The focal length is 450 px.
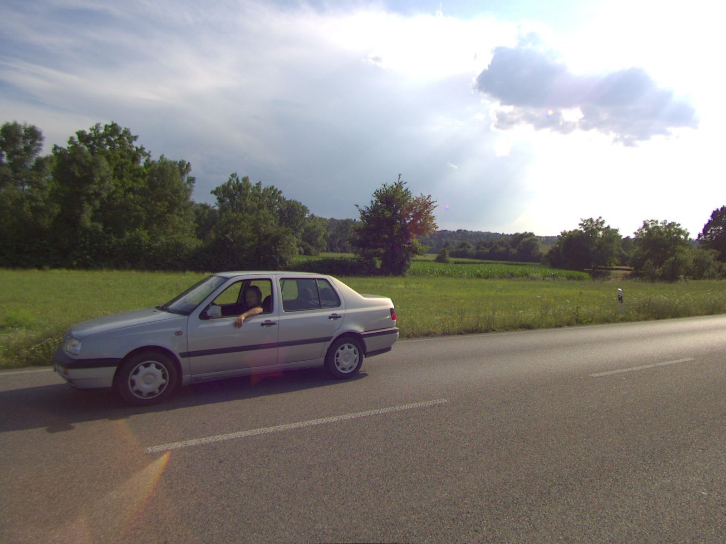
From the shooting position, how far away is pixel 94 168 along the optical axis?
1415 inches

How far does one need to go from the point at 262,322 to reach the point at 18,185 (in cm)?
4490

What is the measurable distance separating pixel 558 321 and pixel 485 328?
3.01 meters

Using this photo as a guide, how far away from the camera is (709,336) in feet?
35.7

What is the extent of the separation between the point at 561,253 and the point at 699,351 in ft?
240

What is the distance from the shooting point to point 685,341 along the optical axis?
9854mm

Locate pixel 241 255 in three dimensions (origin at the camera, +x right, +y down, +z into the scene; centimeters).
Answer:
(-1063, -138, 3915)

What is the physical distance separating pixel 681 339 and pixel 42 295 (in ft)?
56.8

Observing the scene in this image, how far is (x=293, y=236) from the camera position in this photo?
41853 millimetres

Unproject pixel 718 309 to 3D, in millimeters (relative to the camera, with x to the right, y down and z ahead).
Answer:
(14740, 1513, 18366)

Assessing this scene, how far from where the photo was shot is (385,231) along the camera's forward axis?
147 ft

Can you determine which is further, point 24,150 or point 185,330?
point 24,150

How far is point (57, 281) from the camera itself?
18.8m

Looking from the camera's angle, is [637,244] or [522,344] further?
[637,244]

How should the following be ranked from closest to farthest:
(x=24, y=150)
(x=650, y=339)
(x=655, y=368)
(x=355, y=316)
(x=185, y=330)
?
(x=185, y=330)
(x=355, y=316)
(x=655, y=368)
(x=650, y=339)
(x=24, y=150)

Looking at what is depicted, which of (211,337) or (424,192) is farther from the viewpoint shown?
(424,192)

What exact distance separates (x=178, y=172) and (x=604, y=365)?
139ft

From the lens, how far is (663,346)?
30.3 feet

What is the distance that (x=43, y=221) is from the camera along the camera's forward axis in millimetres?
35747

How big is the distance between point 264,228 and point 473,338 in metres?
32.4

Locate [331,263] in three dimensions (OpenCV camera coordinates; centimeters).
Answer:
(-285, -74, 4102)

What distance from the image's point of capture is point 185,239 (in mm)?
37974

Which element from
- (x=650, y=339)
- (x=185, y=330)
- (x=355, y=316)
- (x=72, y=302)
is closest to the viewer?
(x=185, y=330)
